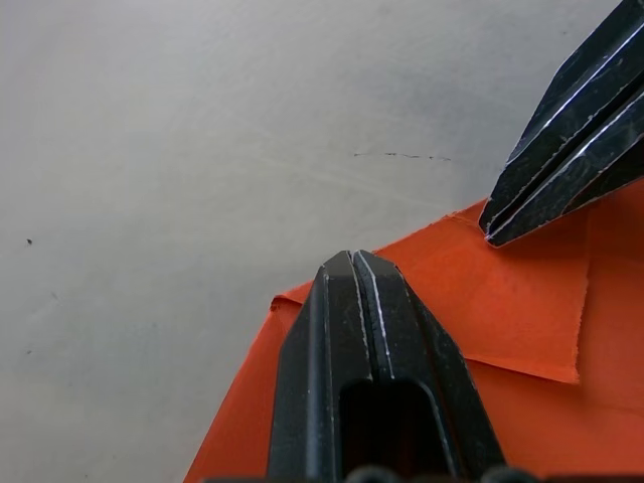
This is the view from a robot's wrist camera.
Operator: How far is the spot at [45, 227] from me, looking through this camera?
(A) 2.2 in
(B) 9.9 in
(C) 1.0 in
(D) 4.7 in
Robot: (D) 4.7 in
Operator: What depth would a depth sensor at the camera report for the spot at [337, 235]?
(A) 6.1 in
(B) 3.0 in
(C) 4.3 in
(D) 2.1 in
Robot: (C) 4.3 in
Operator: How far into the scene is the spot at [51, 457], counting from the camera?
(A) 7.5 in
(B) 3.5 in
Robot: (B) 3.5 in
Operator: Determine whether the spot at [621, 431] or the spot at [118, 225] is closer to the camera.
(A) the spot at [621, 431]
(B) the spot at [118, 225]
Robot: (A) the spot at [621, 431]
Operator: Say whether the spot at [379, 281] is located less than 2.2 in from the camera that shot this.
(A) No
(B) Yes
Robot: (A) No
